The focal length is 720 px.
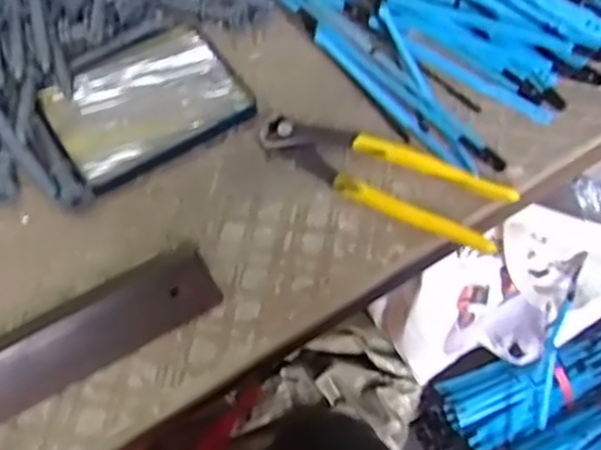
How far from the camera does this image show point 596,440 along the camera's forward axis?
932 mm

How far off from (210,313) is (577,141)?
0.270 m

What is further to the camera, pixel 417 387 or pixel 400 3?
pixel 417 387

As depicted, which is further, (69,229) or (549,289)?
(549,289)

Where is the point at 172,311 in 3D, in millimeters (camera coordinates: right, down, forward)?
(-74, 50, 416)

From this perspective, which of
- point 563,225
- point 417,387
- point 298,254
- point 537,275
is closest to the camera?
point 298,254

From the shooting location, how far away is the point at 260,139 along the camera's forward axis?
0.476 metres

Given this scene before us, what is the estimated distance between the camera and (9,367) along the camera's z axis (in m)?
0.393

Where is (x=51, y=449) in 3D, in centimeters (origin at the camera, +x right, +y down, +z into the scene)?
(-13.3, 12.0, 38.5)

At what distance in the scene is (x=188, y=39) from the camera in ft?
1.735

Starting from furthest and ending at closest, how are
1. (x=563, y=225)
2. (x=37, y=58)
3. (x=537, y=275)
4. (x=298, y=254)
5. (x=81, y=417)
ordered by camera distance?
(x=537, y=275) → (x=563, y=225) → (x=37, y=58) → (x=298, y=254) → (x=81, y=417)

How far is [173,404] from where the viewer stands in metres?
0.401

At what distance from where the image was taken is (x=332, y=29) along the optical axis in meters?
0.509

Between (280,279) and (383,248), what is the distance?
0.068 m

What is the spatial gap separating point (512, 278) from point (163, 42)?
1.641 ft

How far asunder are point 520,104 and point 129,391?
1.026 ft

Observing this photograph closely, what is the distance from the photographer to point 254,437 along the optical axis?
104.7 centimetres

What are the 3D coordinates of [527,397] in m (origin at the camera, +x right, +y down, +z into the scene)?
(0.292, 0.222, 0.939)

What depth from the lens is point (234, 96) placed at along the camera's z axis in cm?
51.0

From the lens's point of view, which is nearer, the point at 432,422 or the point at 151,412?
the point at 151,412

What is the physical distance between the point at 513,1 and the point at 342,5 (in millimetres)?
120

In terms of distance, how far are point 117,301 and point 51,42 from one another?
0.693 feet

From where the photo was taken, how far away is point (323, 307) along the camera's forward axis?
0.424m
